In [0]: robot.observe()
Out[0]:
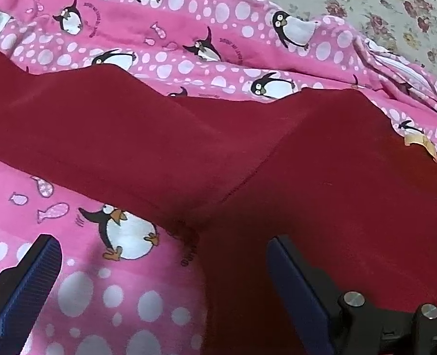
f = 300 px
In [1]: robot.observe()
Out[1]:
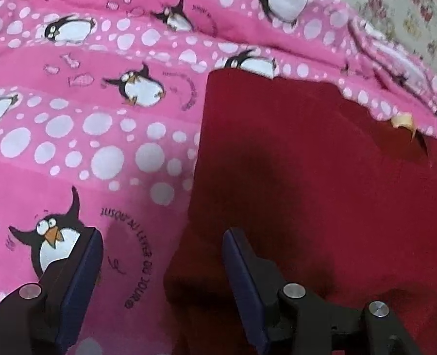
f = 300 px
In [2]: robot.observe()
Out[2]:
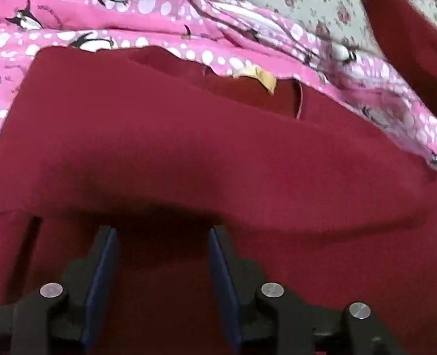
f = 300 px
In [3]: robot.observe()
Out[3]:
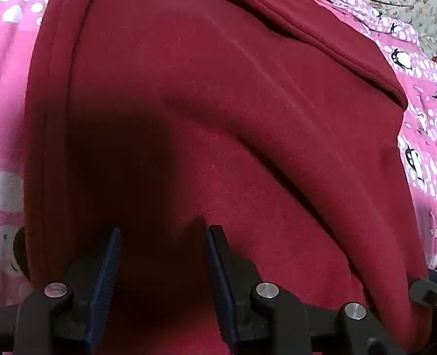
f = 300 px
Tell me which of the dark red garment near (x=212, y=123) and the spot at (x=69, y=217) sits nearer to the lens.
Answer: spot at (x=69, y=217)
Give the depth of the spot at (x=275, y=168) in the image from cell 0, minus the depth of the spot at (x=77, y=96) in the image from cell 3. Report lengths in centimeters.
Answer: 8
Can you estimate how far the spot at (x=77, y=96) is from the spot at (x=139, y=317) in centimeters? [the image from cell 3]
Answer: 10
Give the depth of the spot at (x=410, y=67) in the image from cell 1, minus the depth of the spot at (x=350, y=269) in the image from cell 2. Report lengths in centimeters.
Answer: 11
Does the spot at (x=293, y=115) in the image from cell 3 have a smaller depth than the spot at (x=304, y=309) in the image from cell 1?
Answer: no
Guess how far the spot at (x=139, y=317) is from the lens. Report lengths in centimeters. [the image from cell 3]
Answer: 11
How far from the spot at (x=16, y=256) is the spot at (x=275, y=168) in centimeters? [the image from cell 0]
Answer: 16
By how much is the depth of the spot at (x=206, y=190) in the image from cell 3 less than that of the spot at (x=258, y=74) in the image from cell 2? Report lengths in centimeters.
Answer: 14
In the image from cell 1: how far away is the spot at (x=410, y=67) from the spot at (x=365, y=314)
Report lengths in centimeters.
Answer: 32
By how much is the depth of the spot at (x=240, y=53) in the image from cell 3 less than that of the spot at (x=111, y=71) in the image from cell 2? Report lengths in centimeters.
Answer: 3
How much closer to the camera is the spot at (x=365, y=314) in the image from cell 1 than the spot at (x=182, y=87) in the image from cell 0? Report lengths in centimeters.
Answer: 22
